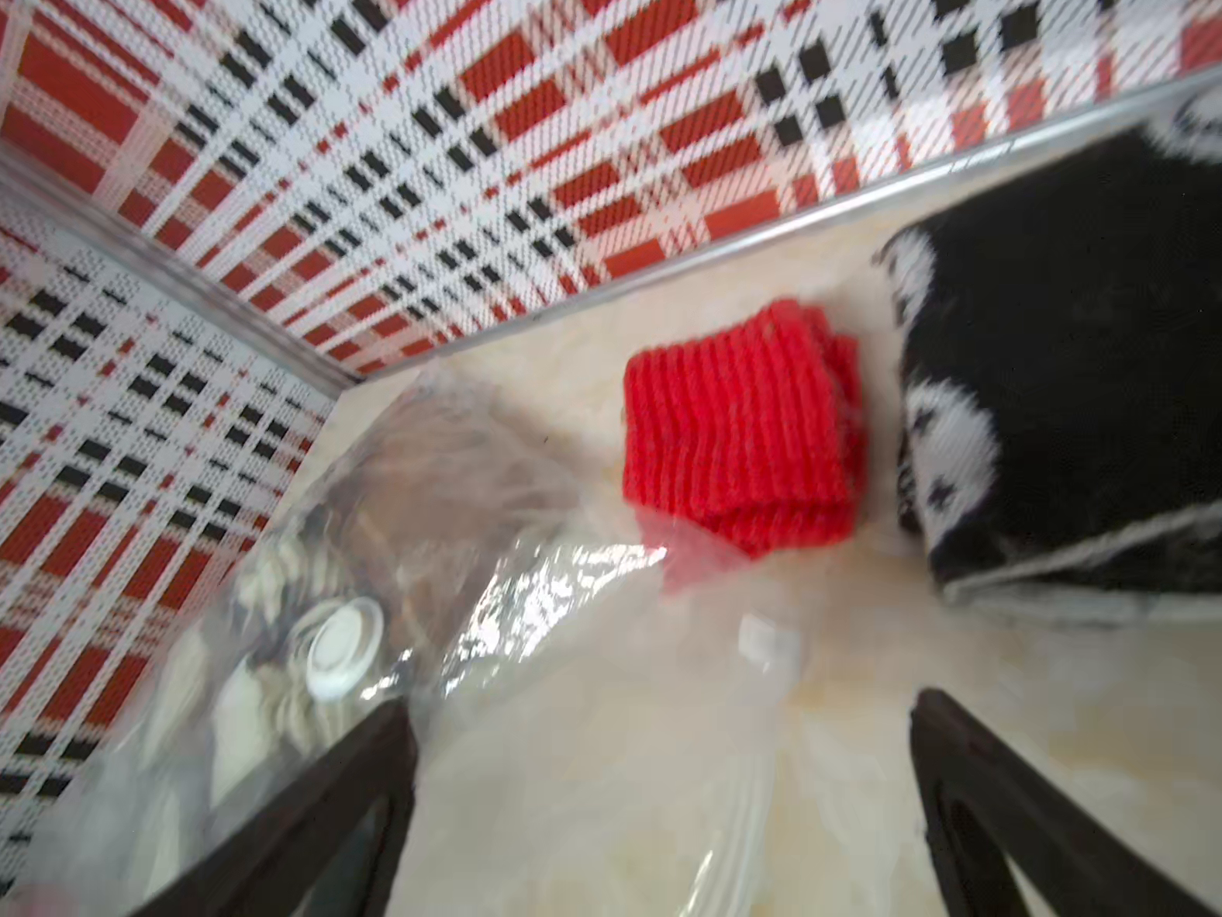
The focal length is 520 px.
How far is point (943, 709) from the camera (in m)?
0.087
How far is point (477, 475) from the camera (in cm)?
34.1
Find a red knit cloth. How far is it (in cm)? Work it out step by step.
Position in the image: (747, 449)
Edge pixels: (627, 427), (863, 427)
Apparent span = 863 - 627 = 236 px
Physical span ≈ 11.7 cm
Distance = focal length × physical span / apparent span = 520 × 11.7 / 236 = 25.8 cm
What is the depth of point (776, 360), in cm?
25.7
